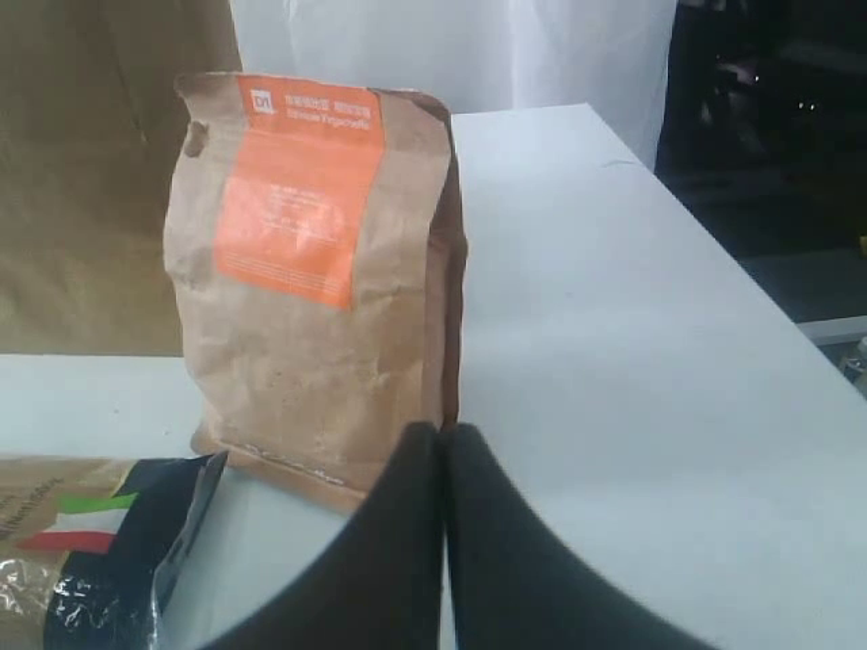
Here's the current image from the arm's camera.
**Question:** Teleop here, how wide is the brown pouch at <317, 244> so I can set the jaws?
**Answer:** About 135 mm.

